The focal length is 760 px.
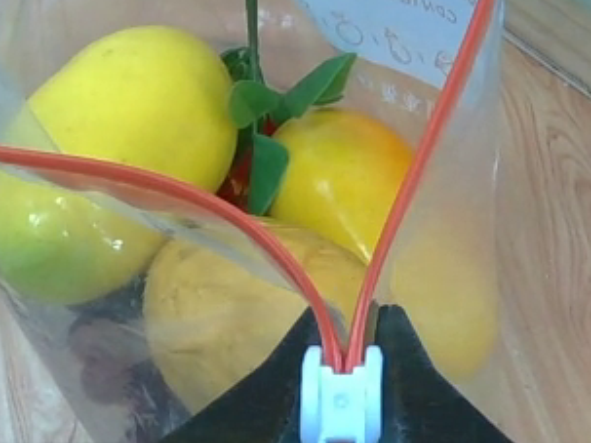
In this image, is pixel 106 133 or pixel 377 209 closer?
pixel 106 133

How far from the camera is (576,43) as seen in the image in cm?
43.9

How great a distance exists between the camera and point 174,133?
0.713 feet

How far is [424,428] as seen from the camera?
3.33 inches

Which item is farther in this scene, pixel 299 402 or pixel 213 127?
pixel 213 127

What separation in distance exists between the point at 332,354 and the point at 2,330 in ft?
0.867

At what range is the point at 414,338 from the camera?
12.2 cm

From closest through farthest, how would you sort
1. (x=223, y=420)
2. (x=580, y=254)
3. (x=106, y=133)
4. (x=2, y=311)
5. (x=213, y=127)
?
(x=223, y=420) → (x=106, y=133) → (x=213, y=127) → (x=2, y=311) → (x=580, y=254)

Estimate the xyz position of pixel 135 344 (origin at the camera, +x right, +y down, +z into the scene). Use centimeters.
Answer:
(-4.0, 3.1, 20.0)

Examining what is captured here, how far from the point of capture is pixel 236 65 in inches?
9.49

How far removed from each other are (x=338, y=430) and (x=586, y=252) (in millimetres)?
339

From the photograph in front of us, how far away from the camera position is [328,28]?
9.07 inches

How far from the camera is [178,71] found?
8.69 inches

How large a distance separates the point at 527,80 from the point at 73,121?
327 millimetres

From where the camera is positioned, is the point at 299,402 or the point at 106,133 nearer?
the point at 299,402

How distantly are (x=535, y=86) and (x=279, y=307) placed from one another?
340 millimetres

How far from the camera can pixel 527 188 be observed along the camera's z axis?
41.7cm

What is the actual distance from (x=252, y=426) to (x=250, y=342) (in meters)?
0.084

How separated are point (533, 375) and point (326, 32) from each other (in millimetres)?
213

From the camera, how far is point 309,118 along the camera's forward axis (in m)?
0.245

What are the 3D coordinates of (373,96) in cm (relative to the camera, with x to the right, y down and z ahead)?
(2.5, -3.9, 23.9)

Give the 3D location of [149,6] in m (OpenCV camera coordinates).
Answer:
(-0.045, -0.067, 0.246)

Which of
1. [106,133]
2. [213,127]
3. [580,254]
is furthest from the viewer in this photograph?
[580,254]
